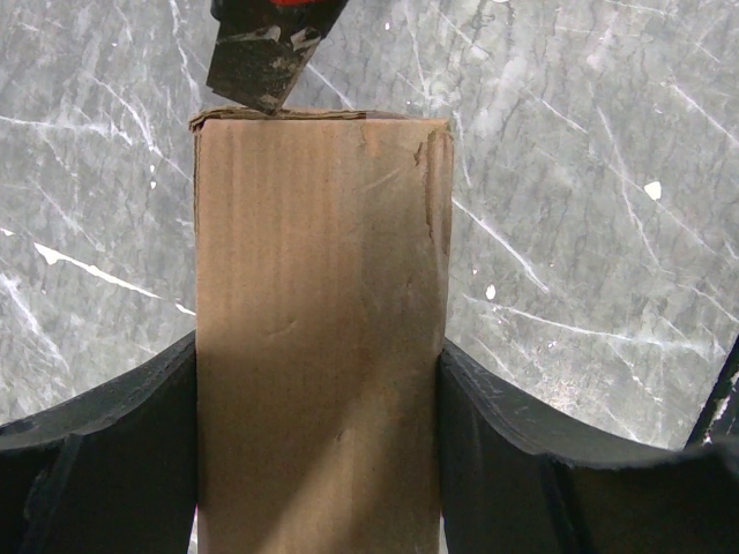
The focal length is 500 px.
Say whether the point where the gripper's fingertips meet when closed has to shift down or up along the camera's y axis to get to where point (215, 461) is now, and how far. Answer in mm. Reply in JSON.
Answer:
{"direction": "down", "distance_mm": 27}

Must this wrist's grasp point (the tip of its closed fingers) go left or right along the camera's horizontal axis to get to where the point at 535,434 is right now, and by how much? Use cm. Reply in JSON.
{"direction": "right", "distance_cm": 3.9}

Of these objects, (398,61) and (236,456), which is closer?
(236,456)

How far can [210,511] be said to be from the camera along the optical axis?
0.121 m

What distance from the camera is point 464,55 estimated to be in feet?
0.976

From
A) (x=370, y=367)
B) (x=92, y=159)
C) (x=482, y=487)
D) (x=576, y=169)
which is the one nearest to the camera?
(x=482, y=487)

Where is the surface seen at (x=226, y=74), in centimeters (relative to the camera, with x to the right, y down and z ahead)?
(-3.1, -4.4, 10.6)

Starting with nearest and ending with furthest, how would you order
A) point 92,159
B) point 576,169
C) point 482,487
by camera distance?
point 482,487 → point 576,169 → point 92,159

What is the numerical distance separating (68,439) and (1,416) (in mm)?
365

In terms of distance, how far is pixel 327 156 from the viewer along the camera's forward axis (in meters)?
0.115

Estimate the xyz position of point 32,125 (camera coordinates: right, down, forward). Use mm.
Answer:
(-233, -105, 331)

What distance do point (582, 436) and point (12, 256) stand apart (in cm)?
38.8

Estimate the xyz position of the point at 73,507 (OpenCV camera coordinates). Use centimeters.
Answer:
(-4.0, 3.1, 6.4)

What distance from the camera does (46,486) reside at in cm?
5.8

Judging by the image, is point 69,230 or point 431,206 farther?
point 69,230

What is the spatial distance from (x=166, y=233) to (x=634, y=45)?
303mm

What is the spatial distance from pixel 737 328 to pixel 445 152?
257 millimetres

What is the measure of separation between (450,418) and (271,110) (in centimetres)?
8.2

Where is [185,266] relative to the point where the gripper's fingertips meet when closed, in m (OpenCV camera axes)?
(-0.107, -0.026, 0.173)

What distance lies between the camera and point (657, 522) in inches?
1.82

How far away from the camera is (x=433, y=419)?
12.5 centimetres

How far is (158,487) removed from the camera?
9.4 centimetres

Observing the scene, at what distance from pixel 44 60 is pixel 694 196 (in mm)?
420

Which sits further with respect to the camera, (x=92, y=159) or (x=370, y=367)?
(x=92, y=159)

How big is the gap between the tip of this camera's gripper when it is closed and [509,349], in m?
0.182

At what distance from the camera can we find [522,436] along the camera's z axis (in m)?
0.075

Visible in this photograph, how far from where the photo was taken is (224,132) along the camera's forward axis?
118mm
